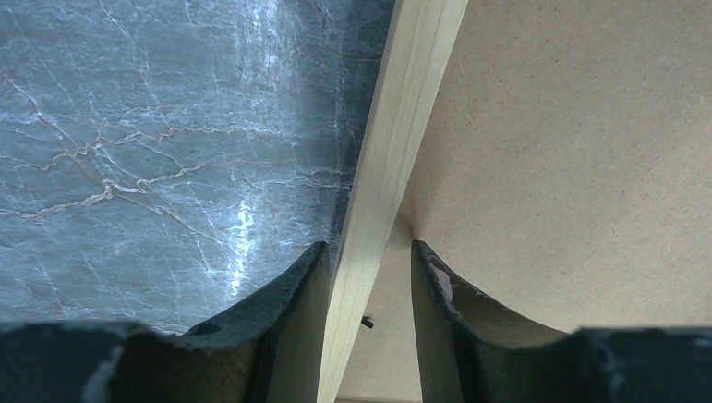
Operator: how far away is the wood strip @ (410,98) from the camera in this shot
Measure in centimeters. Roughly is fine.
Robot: 11 cm.
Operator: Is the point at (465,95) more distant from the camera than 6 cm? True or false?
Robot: True.
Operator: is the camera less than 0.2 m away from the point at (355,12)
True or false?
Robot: True.
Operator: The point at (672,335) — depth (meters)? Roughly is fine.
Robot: 0.03 m.
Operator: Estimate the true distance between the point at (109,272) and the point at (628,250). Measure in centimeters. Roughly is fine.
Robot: 22 cm.
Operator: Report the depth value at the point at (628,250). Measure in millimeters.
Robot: 154 mm.
